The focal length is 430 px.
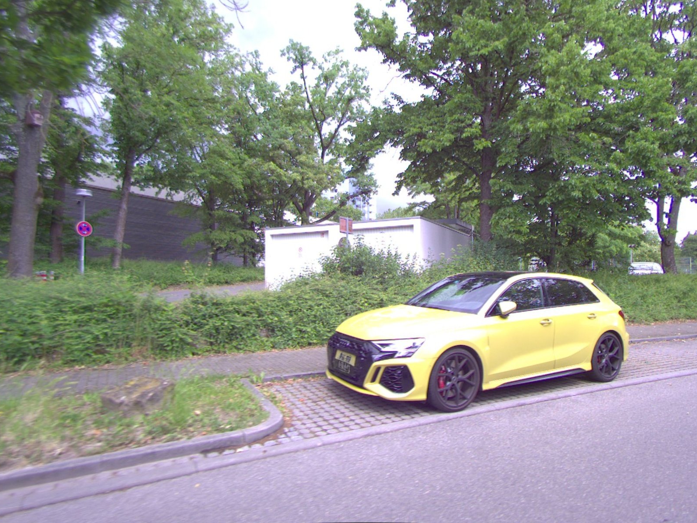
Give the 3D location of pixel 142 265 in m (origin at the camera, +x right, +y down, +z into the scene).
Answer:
(-9.98, 0.20, 21.32)

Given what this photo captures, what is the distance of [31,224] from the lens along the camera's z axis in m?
9.12

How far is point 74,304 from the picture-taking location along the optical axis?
6.82 metres

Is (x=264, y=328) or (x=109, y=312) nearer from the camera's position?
(x=109, y=312)

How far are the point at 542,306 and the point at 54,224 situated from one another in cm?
2150

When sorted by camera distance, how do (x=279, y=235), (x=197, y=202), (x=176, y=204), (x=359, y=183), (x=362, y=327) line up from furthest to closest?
1. (x=359, y=183)
2. (x=197, y=202)
3. (x=176, y=204)
4. (x=279, y=235)
5. (x=362, y=327)

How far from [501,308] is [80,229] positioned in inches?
754

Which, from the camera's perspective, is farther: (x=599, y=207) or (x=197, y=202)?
(x=197, y=202)

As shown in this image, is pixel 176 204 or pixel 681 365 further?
pixel 176 204

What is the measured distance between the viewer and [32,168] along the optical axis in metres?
9.03

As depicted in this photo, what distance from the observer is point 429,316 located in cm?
452

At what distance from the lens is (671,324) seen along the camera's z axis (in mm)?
10368

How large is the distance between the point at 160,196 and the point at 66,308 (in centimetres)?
2780

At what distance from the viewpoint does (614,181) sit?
10757 mm

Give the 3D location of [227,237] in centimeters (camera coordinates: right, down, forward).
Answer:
(-859, -162, 3102)

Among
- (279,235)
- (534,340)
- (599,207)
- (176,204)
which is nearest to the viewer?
(534,340)

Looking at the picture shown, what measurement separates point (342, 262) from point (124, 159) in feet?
50.6

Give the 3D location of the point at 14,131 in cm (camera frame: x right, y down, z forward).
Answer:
(-655, -245, 877)

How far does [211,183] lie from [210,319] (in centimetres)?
2281

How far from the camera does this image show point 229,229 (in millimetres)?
26071

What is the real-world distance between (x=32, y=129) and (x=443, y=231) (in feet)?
42.2

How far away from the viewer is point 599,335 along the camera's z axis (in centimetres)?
553

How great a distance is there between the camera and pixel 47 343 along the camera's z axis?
629 centimetres
